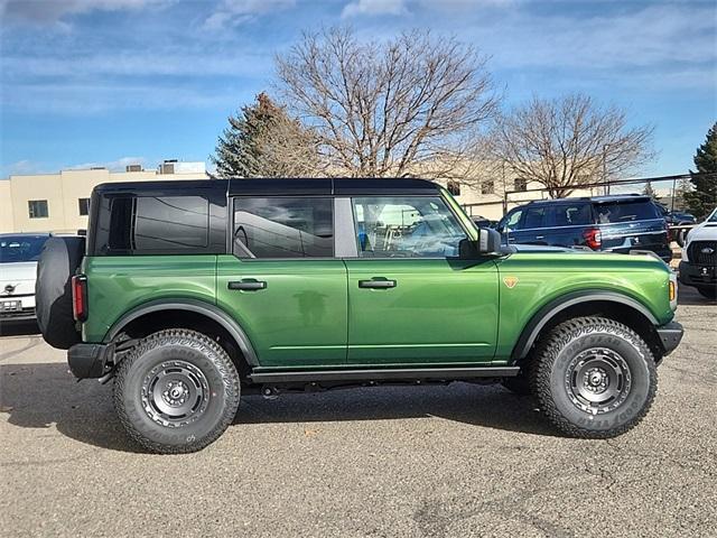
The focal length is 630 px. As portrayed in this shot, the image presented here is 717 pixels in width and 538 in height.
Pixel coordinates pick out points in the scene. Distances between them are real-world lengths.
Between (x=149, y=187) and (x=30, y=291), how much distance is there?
5.23 metres

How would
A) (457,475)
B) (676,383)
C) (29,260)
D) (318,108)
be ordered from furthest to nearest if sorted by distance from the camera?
(318,108) → (29,260) → (676,383) → (457,475)

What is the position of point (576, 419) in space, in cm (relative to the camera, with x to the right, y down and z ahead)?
(155, 107, 446)

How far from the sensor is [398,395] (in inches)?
226

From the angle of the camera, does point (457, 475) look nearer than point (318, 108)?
Yes

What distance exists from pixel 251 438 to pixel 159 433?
69 cm

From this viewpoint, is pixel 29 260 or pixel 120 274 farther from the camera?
pixel 29 260

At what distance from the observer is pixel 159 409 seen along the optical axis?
4371 millimetres

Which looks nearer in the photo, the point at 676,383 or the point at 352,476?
the point at 352,476

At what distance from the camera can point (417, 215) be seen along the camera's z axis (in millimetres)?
4625

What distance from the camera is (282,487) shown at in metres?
3.82

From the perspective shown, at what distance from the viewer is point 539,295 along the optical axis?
4.49m

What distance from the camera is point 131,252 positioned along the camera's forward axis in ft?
14.5

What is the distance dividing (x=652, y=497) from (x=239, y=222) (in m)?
3.16

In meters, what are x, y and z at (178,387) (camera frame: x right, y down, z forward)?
(-1.26, 0.83, 4.39)

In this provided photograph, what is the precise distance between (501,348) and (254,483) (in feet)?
6.42

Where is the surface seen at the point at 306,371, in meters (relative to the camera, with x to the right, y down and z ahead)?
(-0.37, 0.74, 4.49)

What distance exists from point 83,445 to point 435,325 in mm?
2735

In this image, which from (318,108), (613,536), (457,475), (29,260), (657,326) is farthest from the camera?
(318,108)

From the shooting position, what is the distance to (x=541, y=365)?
4.49m

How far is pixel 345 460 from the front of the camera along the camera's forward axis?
13.8 ft

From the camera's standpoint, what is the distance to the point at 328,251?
4520 mm

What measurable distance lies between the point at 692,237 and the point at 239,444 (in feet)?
28.7
